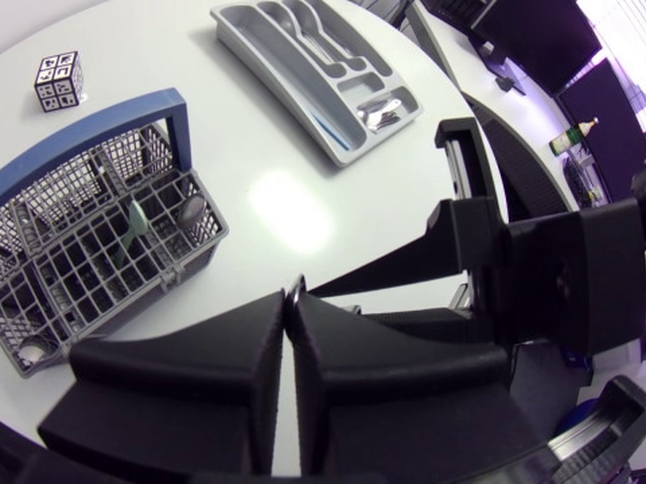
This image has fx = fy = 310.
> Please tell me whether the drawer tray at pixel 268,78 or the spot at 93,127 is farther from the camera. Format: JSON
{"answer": "drawer tray at pixel 268,78"}
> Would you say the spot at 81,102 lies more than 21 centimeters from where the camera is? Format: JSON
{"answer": true}
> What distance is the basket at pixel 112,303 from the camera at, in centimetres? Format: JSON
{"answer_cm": 18.3}
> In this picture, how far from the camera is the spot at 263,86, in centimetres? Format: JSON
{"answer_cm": 43.9}
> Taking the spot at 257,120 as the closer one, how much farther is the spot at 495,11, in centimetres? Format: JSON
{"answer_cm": 29.7}
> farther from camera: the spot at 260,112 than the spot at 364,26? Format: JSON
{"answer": false}
